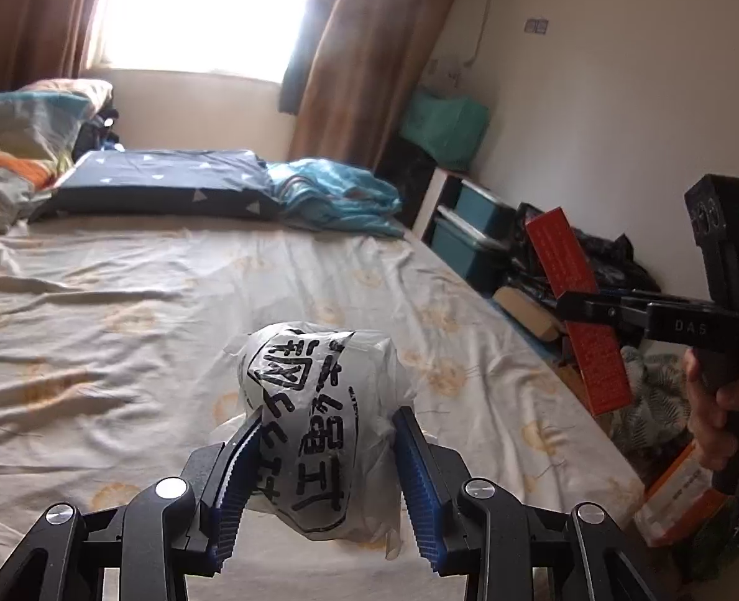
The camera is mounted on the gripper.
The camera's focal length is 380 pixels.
[request] At which pixel can you see a crumpled white plastic bag, and how far away, in meters?
[reply] x=322, y=419, 0.10m
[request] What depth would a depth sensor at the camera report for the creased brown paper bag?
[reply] I can't see the creased brown paper bag here.
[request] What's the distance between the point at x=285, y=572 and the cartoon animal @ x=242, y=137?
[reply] I'd need a view that shows the cartoon animal, and this one doesn't.
[request] How far is the point at x=508, y=208 from where the picture was taken?
[reply] Approximately 1.67m.
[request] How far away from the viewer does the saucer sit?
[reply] I don't see a saucer.
